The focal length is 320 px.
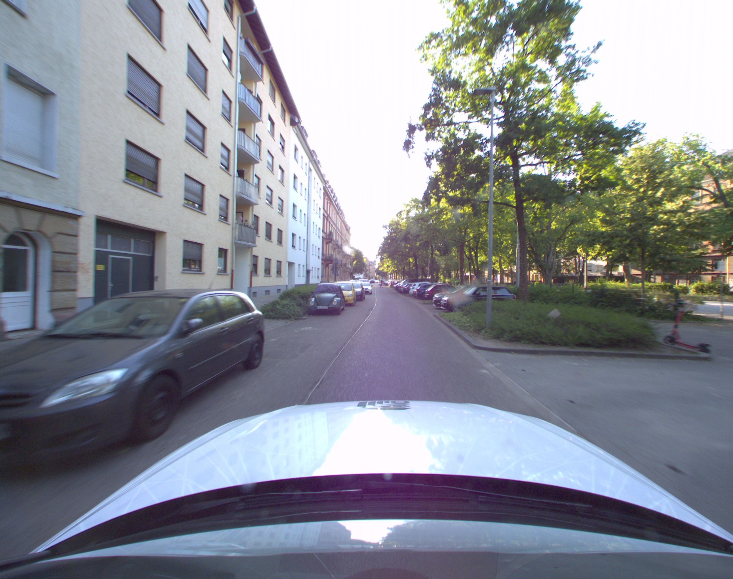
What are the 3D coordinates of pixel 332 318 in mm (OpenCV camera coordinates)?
(-1455, 1203, 14081)

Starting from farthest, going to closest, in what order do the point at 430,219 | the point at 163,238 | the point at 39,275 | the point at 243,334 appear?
the point at 430,219 > the point at 163,238 > the point at 39,275 > the point at 243,334

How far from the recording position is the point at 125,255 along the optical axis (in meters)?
11.1

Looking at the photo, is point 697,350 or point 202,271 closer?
point 697,350

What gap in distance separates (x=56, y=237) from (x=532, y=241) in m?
30.9

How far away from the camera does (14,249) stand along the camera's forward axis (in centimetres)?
762

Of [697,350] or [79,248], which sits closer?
[697,350]

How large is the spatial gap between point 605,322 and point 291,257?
27787 mm

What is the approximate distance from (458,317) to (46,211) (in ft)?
39.6

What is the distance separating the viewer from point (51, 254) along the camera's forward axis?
8.08 m

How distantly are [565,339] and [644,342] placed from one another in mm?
2080

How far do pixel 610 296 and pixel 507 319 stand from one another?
1169 centimetres

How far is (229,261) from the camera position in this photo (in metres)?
18.0

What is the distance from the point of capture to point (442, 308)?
53.8 feet

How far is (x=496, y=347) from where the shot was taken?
6907 millimetres

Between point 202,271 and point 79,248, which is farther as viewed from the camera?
point 202,271

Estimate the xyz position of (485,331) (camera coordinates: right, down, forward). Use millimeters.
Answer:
(3374, 1166, 8887)

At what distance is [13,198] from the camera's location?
276 inches

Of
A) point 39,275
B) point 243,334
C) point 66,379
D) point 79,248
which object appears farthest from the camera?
point 79,248

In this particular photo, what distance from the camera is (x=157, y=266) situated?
12.4 m

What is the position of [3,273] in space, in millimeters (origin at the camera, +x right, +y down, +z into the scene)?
(-7627, -339, 7077)

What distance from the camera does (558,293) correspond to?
20.7 meters

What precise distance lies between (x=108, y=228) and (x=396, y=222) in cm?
3991
